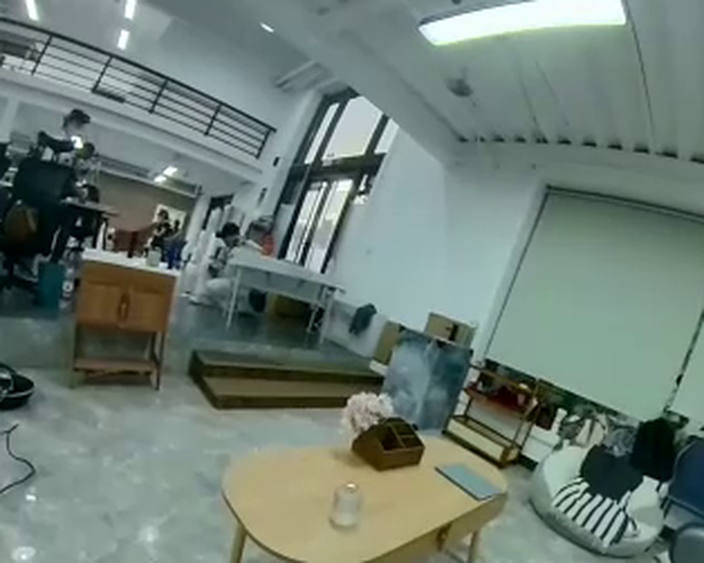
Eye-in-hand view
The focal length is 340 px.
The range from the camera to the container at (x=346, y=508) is 64.8cm.
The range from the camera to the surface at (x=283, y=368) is 273.4cm.
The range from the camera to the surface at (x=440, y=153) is 356.3cm.
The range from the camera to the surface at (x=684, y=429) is 142.1cm.
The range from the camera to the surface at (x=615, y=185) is 227.4cm.
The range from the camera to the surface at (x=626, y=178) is 211.7cm.
